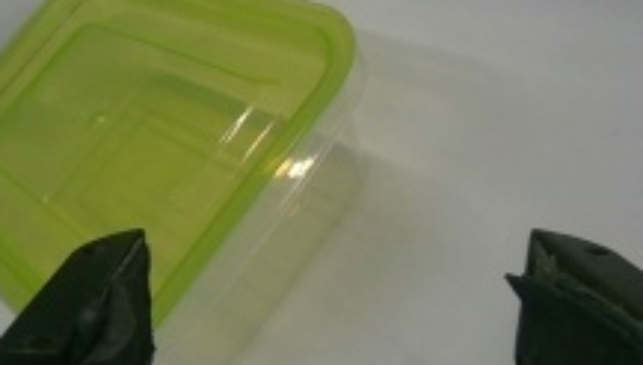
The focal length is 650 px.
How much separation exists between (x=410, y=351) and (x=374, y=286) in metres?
0.02

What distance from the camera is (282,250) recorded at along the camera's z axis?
19.8 centimetres

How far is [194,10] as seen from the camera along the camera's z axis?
0.665ft

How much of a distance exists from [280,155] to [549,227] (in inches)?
2.88

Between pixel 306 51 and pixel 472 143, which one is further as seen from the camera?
pixel 472 143

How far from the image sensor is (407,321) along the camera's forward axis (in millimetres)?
171

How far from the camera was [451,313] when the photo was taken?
167 mm

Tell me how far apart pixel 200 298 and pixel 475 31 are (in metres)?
0.13

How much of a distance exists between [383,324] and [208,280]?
0.171 feet

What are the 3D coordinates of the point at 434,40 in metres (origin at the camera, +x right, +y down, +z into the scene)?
(0.037, -0.047, 0.222)

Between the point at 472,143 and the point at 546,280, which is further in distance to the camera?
the point at 472,143

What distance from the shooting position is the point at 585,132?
7.13 inches

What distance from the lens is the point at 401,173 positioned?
0.649 feet

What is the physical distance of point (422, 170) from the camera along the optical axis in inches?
7.70

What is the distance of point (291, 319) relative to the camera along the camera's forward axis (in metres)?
0.18

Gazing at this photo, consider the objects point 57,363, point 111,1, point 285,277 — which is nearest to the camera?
point 57,363

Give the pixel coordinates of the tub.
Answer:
(134, 135)

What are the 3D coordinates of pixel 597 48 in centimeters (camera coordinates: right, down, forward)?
(7.9, -3.8, 19.4)
